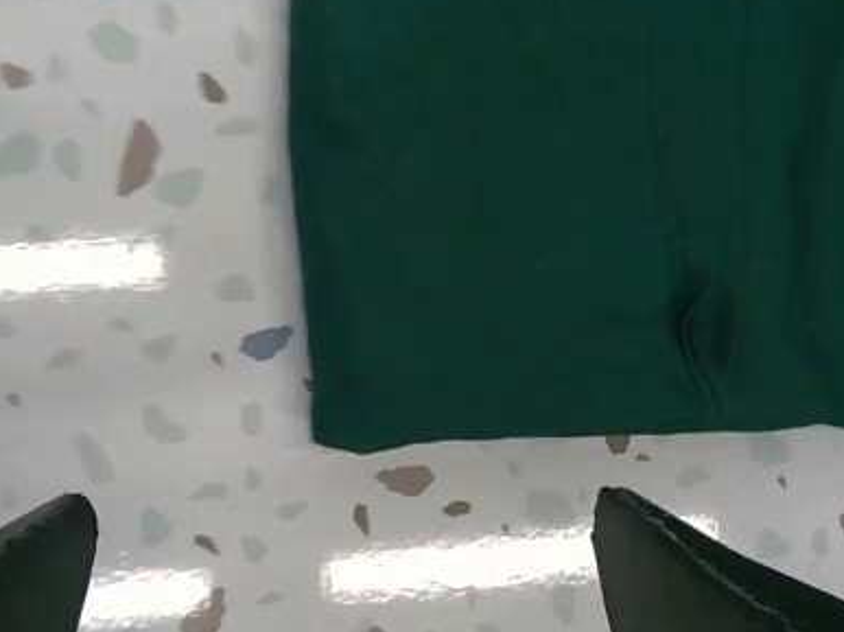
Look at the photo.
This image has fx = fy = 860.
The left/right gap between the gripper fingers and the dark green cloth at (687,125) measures 11.9cm right.
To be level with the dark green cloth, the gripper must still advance 19.4cm.
